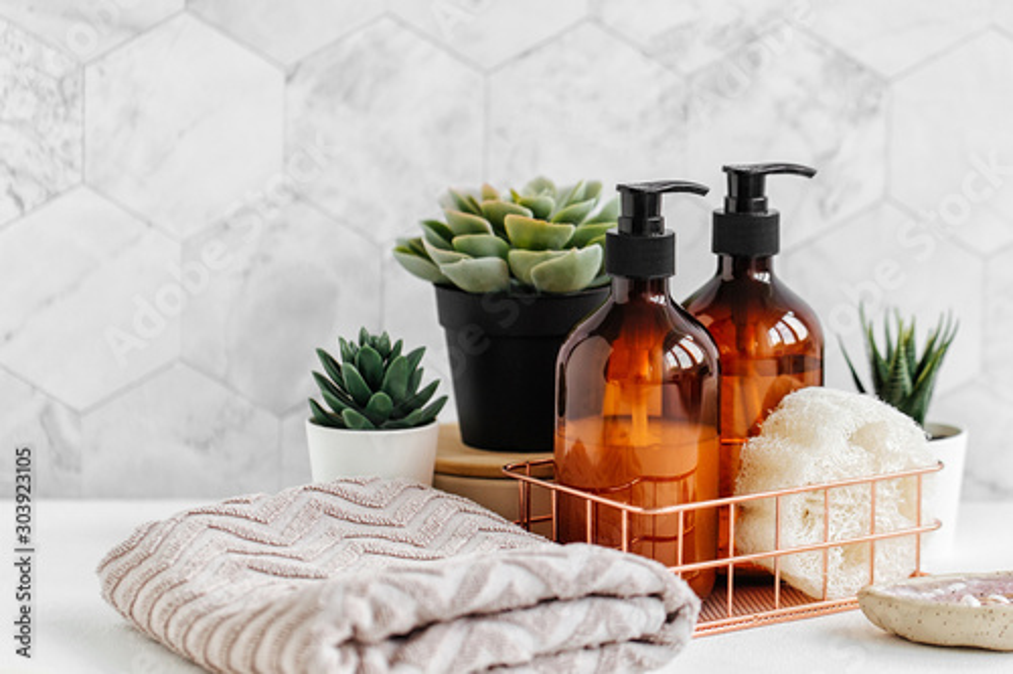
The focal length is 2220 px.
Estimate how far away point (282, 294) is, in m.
1.40
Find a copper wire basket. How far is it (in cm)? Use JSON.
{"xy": [734, 590], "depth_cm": 117.6}
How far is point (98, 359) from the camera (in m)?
1.40
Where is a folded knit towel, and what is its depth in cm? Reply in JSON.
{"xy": [387, 587], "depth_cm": 95.7}
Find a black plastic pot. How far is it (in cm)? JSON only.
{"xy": [507, 363], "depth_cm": 122.7}
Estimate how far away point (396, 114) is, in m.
1.39
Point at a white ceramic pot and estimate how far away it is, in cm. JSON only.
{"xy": [945, 492], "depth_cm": 125.9}
